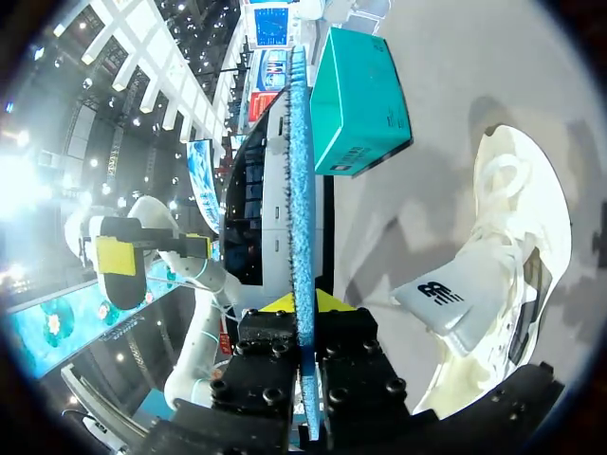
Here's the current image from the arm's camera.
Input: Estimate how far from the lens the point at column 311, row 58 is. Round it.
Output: About 177 in.
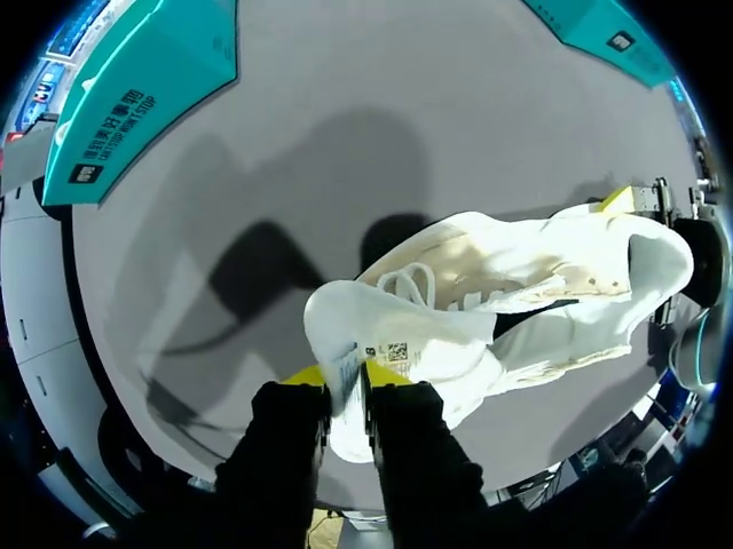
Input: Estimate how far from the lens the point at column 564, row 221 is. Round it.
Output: About 6 in.
